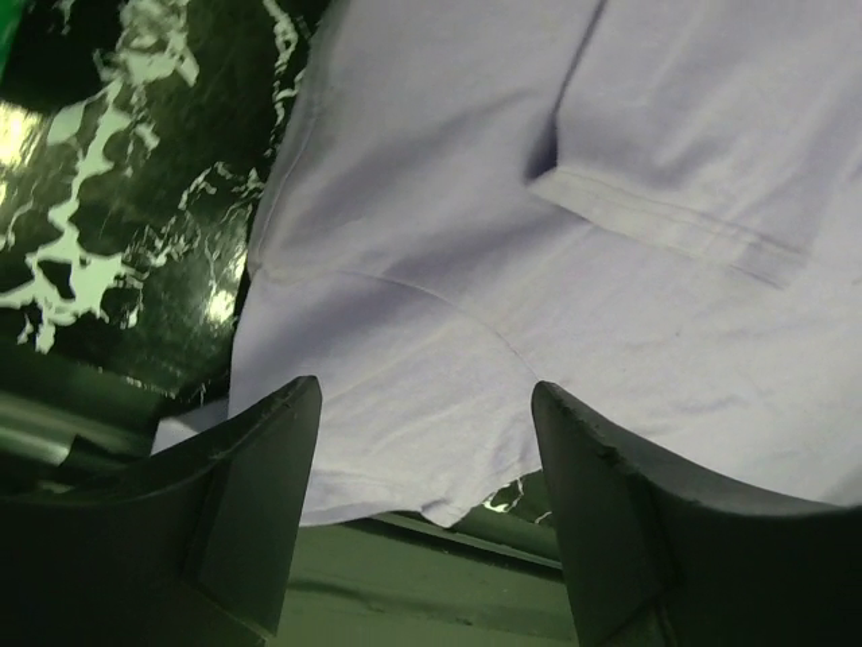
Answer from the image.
What is the Euclidean distance from the gripper fingertips to the cloth @ (597, 198)?
a) 14 centimetres
b) 28 centimetres
c) 7 centimetres
a
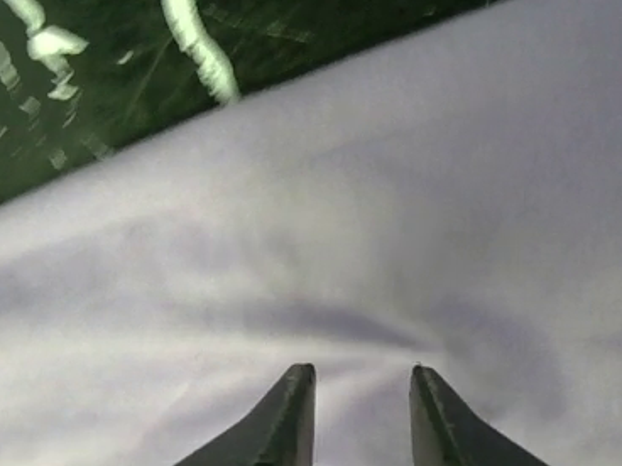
What is the Euclidean distance from the gripper fingertips to the cloth @ (604, 198)?
a) 12 centimetres
b) 4 centimetres
c) 6 centimetres
d) 2 centimetres
c
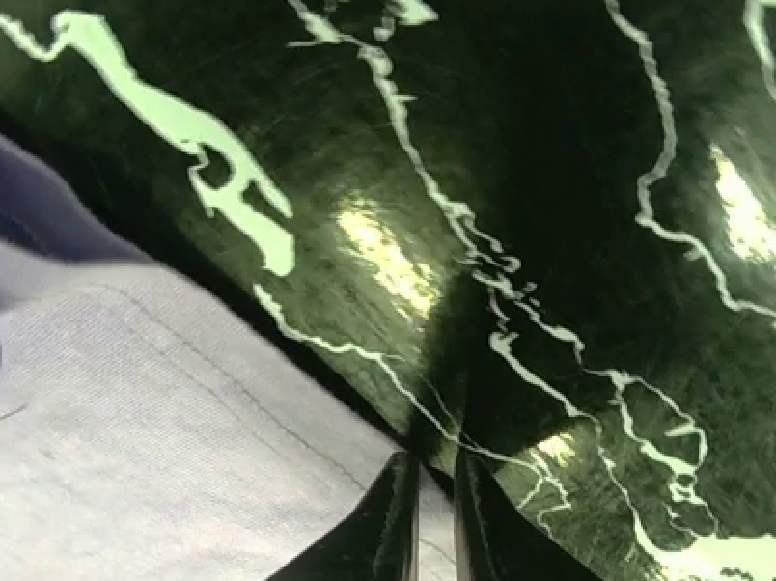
What is the Euclidean distance from the gripper fingertips to the lavender cloth @ (155, 454)?
a) 6 centimetres
b) 3 centimetres
a
